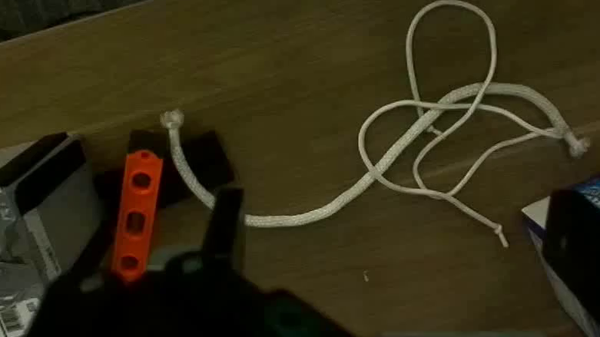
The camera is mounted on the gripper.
Is a black block in the frame? Answer in JSON.

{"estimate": true}

Estimate the real-world distance between pixel (x=581, y=334) and pixel (x=257, y=210). Answer in centimeters. Answer in JSON.

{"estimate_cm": 47.7}

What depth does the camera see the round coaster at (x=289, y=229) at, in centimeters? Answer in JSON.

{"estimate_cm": null}

